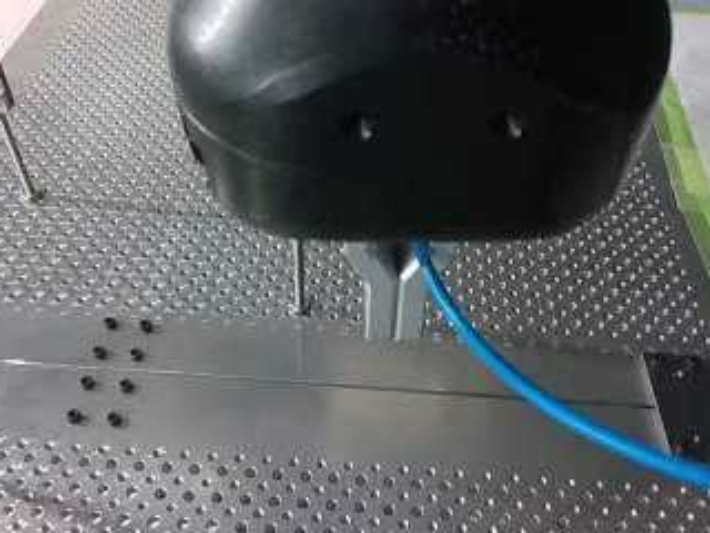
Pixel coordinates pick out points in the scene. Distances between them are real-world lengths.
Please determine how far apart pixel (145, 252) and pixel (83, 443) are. Pixel (145, 252) and pixel (83, 443) are 19.9cm apart.
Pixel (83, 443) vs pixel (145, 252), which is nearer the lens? In the depth comparison of pixel (83, 443) and pixel (145, 252), the closer one is pixel (83, 443).
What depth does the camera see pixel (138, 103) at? The estimated depth of pixel (138, 103) from the camera is 79.1cm.
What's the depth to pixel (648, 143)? Measured from the camera, pixel (648, 143) is 78.2cm away.
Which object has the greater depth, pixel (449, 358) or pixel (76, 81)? Comparing pixel (76, 81) and pixel (449, 358), the more distant object is pixel (76, 81).
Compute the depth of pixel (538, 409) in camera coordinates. The estimated depth of pixel (538, 409) from the camera is 53.0cm.
